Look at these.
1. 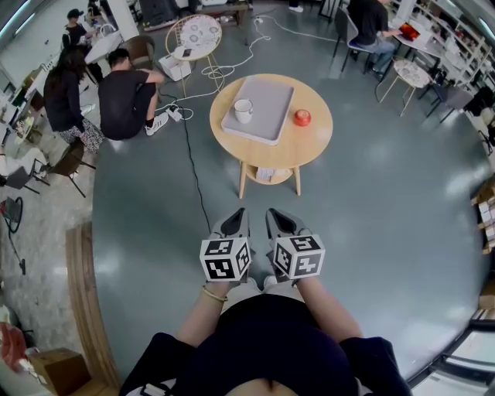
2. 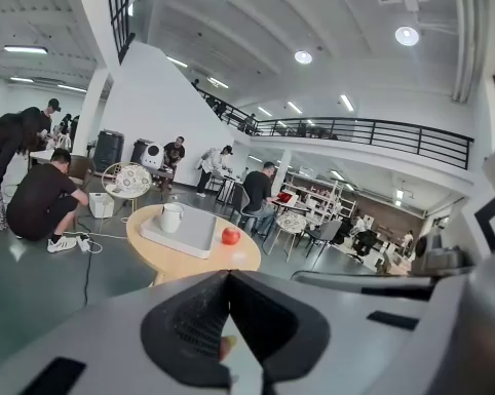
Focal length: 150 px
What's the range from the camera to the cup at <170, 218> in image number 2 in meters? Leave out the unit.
0.49
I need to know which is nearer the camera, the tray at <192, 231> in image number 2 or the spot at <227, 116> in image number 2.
tray at <192, 231> in image number 2
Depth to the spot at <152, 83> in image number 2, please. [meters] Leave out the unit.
3.04
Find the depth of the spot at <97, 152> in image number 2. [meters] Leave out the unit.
2.29
